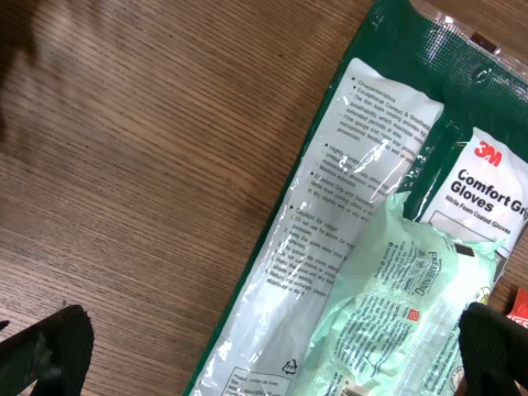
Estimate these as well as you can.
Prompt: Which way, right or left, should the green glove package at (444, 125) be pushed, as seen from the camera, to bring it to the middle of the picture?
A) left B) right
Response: A

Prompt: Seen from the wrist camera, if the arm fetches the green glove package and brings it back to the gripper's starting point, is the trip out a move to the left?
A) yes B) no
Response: B

